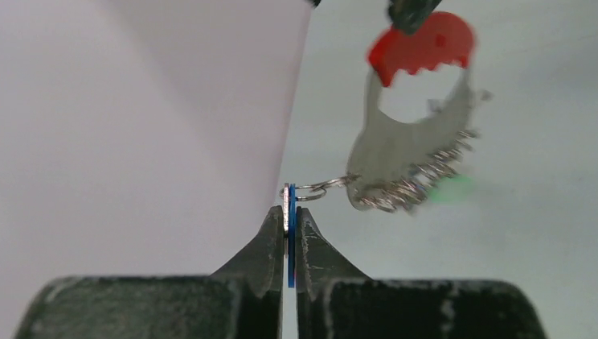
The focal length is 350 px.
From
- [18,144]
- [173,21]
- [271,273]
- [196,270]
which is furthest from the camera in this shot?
[196,270]

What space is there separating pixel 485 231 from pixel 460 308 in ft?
1.309

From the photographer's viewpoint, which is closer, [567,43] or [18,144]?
[567,43]

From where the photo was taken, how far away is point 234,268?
0.084 m

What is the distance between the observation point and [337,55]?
2.116ft

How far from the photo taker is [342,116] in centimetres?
60.6

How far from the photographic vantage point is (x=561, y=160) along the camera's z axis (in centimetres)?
33.4

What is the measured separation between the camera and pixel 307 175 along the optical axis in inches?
25.90

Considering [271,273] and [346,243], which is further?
[346,243]

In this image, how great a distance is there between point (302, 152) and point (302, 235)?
1.889 ft

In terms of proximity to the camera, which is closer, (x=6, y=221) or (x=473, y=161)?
(x=473, y=161)

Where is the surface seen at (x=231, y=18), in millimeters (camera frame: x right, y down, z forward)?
(-128, -285, 653)

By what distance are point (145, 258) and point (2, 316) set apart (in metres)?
0.210

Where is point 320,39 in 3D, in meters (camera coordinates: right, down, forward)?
(0.042, -0.261, 0.699)

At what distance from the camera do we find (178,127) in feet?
2.037

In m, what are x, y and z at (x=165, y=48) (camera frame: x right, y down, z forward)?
(-0.232, -0.209, 0.595)

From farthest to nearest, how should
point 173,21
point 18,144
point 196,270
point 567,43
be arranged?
point 196,270 → point 173,21 → point 18,144 → point 567,43

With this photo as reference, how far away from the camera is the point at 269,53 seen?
2.308ft

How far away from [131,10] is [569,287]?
0.683 metres

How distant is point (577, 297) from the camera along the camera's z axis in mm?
307

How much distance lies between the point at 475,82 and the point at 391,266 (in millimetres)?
259

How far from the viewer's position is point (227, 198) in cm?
68.7

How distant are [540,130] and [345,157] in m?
0.286
